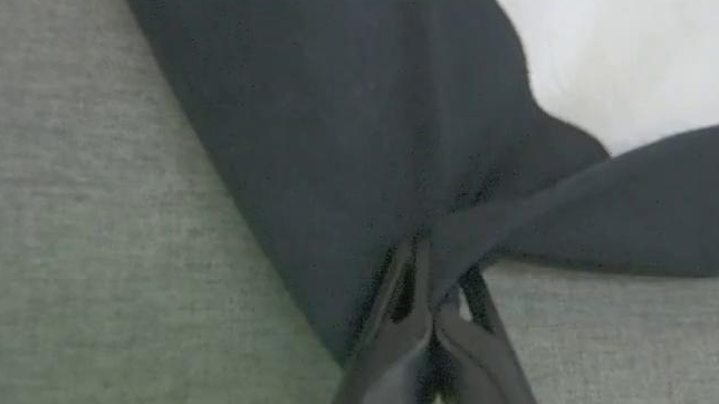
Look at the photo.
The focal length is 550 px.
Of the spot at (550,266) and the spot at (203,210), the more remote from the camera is the spot at (550,266).
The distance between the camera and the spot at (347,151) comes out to 121 mm.
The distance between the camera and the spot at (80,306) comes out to 98 mm.
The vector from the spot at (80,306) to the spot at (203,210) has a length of 27 mm.
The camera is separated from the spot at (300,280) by 111 mm.
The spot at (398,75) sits 132 mm from the camera.
